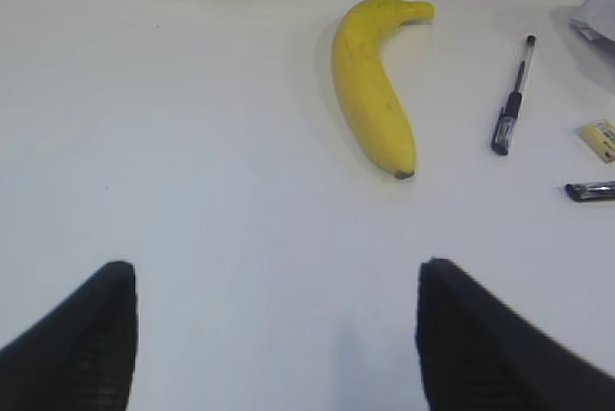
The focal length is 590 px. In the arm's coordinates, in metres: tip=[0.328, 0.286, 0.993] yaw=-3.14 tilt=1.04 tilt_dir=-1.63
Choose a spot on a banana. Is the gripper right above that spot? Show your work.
Banana: at (372, 86)
Where the gripper would land: below the image
Offset right in the image ≈ 0.096 m
Offset up in the image ≈ 0.258 m
Image right, in the arm's axes = (cos(yaw), sin(yaw)) = (cos(-3.14), sin(-3.14)) = (-1.000, -0.002)
Image up, in the arm's axes = (-sin(yaw), cos(yaw)) = (0.002, -1.000)
Move = offset right × image right + offset up × image up = 0.096 × (-1.000, -0.002) + 0.258 × (0.002, -1.000) = (-0.095, -0.258) m
Goal = tip + move = (0.328, 0.286) + (-0.095, -0.258) = (0.233, 0.028) m
Length of the move = √((-0.095)² + (-0.258)²) = 0.275 m
Lined up (within 0.02 m)? 0.275 ≥ 0.02, so no
